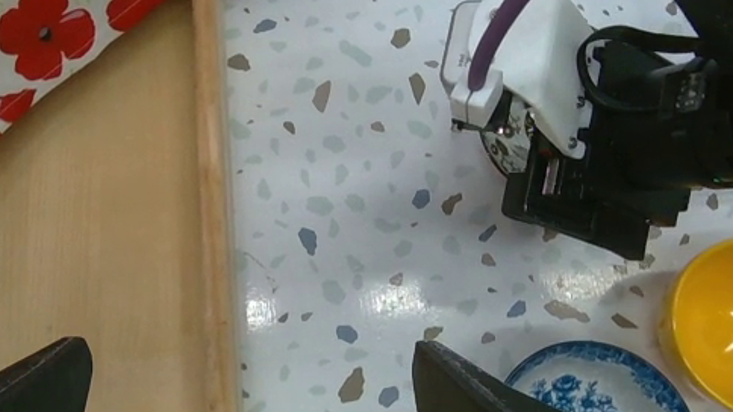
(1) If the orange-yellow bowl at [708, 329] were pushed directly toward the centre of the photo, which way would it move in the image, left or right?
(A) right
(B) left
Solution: (B) left
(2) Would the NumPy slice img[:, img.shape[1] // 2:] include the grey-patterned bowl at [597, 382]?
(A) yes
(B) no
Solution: (A) yes
